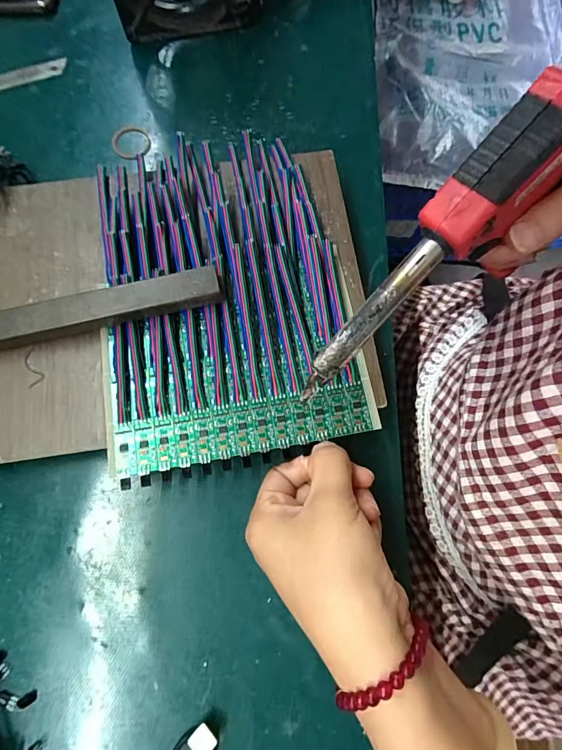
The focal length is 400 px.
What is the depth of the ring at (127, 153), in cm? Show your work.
Edges: (111, 143), (151, 143)
Real size ≈ 3.4 cm
Apparent size = 151 - 111 = 40 px
Depth = focal length × real size / apparent size = 400 × 3.4 / 40 = 34.0 cm
